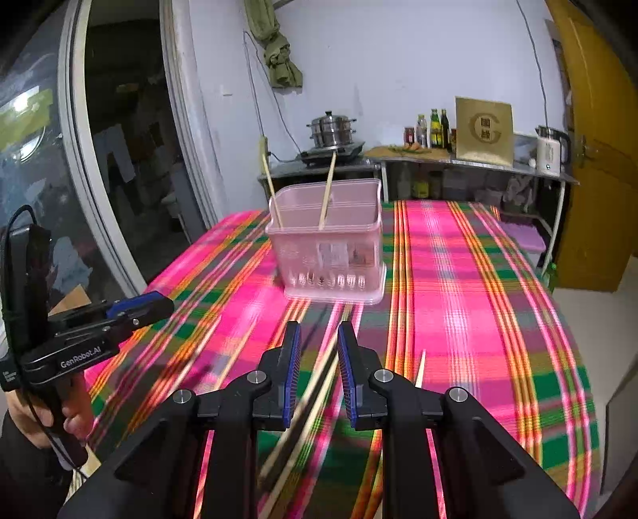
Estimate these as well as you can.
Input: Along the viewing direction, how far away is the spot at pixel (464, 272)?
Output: 331 millimeters.
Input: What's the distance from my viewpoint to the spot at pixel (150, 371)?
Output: 268 millimeters.
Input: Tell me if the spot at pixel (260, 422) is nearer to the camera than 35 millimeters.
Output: No.
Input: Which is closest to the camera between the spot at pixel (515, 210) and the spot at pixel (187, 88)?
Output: The spot at pixel (187, 88).
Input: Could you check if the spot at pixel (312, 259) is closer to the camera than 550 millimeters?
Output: Yes.
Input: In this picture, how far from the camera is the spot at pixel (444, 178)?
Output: 1273 millimeters.
